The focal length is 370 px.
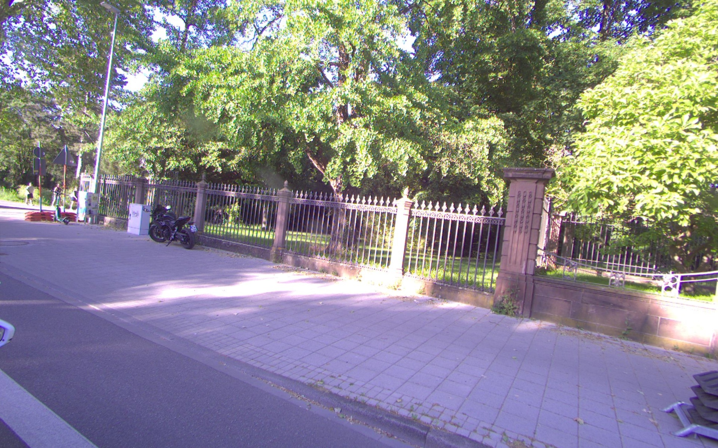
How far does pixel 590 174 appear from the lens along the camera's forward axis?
5518 millimetres

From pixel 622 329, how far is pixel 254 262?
8197 mm

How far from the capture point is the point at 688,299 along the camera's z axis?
7.10m

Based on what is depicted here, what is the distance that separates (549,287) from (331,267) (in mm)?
4915

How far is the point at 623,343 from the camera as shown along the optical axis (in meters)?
5.95

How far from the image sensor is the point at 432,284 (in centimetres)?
799

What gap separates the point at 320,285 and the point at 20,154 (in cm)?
9655

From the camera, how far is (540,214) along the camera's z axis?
22.6 ft

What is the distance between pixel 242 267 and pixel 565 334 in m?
7.01

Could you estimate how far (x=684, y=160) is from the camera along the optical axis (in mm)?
4708

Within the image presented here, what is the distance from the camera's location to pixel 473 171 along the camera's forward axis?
9.66 meters

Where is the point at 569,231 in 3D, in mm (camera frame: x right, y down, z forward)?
(12451, -128, 21961)

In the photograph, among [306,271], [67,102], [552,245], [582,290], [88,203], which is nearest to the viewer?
[582,290]

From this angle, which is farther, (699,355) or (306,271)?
(306,271)

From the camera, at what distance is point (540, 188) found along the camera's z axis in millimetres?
6896

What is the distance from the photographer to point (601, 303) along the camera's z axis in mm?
6421

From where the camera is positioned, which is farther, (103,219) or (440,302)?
(103,219)

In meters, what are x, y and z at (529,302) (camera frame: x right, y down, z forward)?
(3.16, 1.23, 6.92)

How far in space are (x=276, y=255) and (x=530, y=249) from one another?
6383mm

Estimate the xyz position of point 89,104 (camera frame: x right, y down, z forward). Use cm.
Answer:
(-1539, -710, 2092)

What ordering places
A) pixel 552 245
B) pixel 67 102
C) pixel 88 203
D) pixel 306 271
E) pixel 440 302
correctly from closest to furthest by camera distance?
pixel 440 302 → pixel 306 271 → pixel 552 245 → pixel 88 203 → pixel 67 102

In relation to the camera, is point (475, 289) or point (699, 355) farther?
point (475, 289)

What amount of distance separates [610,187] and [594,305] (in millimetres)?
2281
